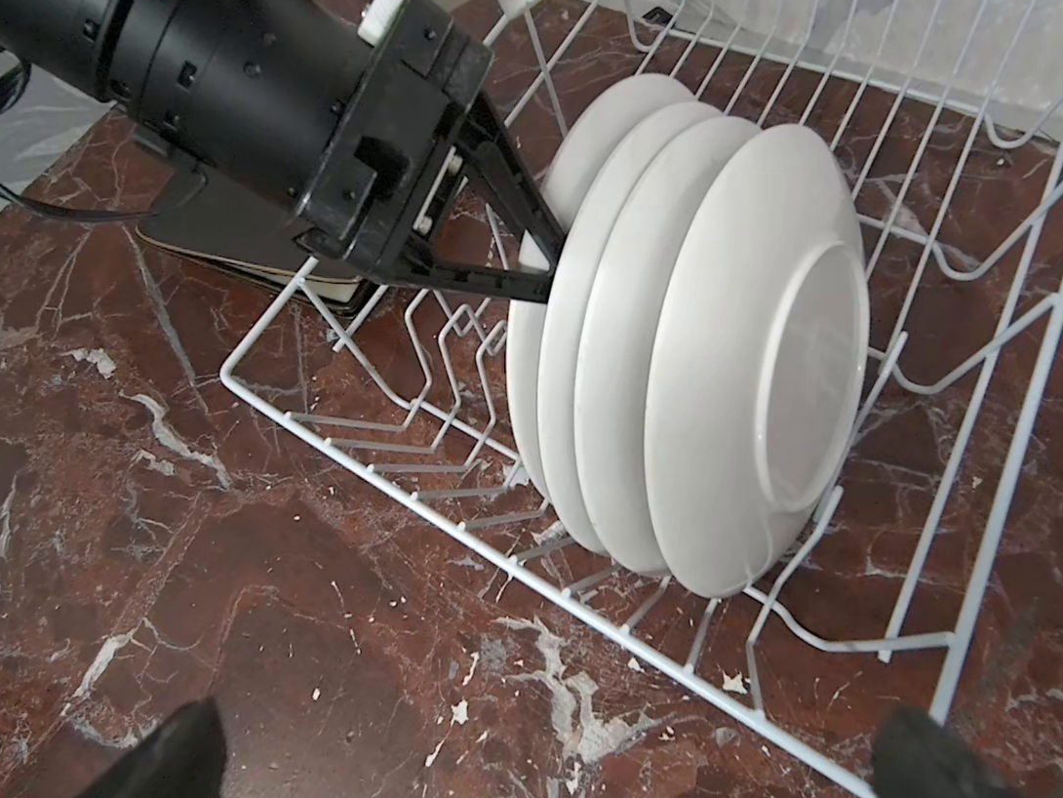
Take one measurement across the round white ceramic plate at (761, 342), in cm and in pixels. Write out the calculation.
Actual size: about 18.4 cm
Edges: (714, 596), (802, 127)
Apparent size = sqrt((802 - 714)^2 + (596 - 127)^2) = 477 px
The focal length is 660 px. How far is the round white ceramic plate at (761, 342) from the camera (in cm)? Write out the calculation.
Distance from the camera = focal length * actual size / apparent size = 660 * 18.4 / 477 = 25.5 cm
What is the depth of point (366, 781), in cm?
33.9
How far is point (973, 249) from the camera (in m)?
0.417
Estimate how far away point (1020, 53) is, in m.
0.453
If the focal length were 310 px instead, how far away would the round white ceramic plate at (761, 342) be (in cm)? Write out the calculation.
Distance from the camera = focal length * actual size / apparent size = 310 * 18.4 / 477 = 12.0 cm
